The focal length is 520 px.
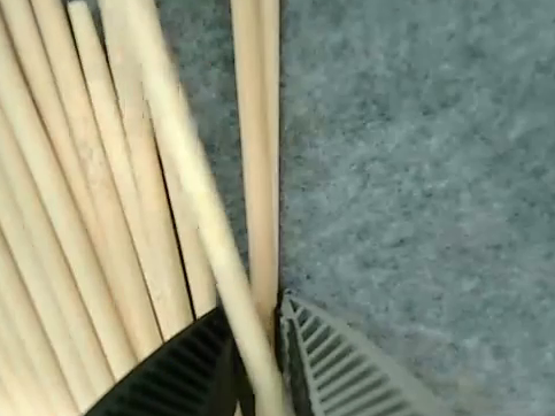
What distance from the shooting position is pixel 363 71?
10.4 cm

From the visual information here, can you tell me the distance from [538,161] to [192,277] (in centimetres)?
7.7

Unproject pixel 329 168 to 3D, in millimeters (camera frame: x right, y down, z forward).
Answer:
(11, -8, 110)

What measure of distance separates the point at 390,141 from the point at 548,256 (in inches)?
1.67

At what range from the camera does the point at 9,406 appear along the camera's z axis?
0.429 feet

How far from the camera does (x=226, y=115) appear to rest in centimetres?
10.9

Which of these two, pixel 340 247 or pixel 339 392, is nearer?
pixel 339 392

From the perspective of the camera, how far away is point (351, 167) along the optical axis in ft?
0.36

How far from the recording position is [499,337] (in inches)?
4.56

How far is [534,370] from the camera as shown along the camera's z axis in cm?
11.7

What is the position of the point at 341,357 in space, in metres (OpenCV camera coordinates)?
(0.013, 0.029, 0.100)

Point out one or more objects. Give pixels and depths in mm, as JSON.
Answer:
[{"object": "loose chopsticks", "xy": [49, 183], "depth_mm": 112}]

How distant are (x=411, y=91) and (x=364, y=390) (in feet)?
0.19

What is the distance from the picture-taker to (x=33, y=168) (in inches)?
4.40

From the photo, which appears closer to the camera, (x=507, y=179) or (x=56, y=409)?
(x=507, y=179)

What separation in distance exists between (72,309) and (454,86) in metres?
0.10

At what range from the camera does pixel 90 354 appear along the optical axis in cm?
12.3
